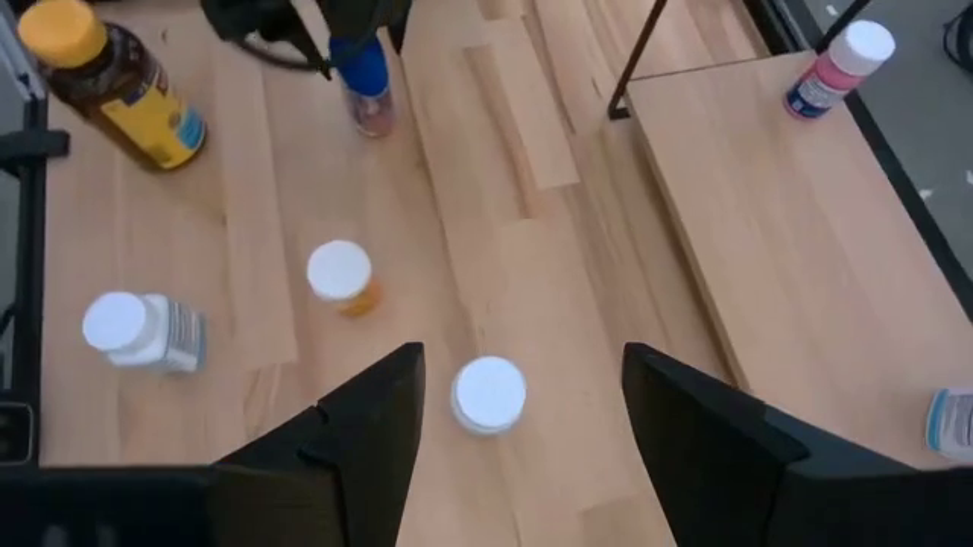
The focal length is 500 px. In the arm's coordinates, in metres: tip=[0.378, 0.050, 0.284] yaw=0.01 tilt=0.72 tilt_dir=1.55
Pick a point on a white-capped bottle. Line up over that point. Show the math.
White-capped bottle: at (490, 394)
Spot straight below the gripper: (492, 426)
Gap right in the image ≈ -0.001 m
Gap up in the image ≈ 0.019 m
Image right, in the arm's axes = (cos(yaw), sin(yaw)) = (cos(0.01), sin(0.01)) = (1.000, 0.010)
Image up, in the arm's axes = (-sin(yaw), cos(yaw)) = (-0.010, 1.000)
Move = gap right · image right + gap up · image up = -0.001 · (1.000, 0.010) + 0.019 · (-0.010, 1.000) = (-0.001, 0.019) m
New position = tip + move = (0.378, 0.050) + (-0.001, 0.019) = (0.377, 0.069) m
Length of the move = √((-0.001)² + 0.019²) = 0.019 m
Lined up already (within 0.02 m)? 0.019 < 0.02, so yes
